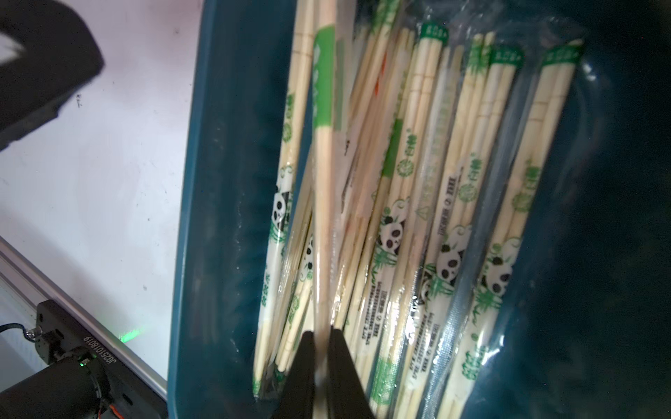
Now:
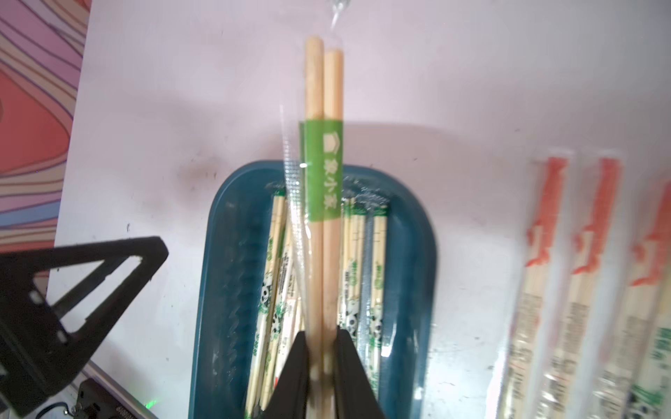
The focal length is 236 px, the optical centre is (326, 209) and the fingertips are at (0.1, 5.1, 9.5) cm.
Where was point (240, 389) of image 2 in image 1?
[249, 340]
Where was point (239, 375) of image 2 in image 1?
[245, 323]
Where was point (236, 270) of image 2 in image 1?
[234, 164]
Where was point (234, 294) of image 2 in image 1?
[234, 206]
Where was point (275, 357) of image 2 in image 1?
[305, 304]
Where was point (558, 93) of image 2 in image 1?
out of view
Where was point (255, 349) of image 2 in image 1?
[264, 296]
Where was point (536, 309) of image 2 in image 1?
out of view
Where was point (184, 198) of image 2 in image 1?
[161, 49]
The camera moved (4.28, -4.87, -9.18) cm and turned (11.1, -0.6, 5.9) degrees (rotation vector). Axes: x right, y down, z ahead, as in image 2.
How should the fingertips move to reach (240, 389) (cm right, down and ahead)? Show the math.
In image 1: (249, 340)
Lens distortion: small, but non-square pixels can throw off triangulation
Depth by eye ~ 22.7 cm
Right of the camera ~ -8.3 cm
Down from the camera ~ 16.3 cm
From the fingertips = (right, down, depth) - fingertips = (-8.3, 16.3, 22.7) - (0.1, 5.1, 9.5) = (-8.4, 11.2, 13.2) cm
Between the fingers? no
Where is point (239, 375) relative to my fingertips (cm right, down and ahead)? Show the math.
In image 1: (245, 323)
Lens distortion: small, but non-square pixels can throw off triangulation
Depth by eye ~ 22.6 cm
Right of the camera ~ -8.4 cm
Down from the camera ~ 14.9 cm
From the fingertips = (right, down, depth) - fingertips = (-8.4, 14.9, 22.6) - (0.1, 5.1, 9.5) = (-8.5, 9.8, 13.1) cm
Between the fingers? no
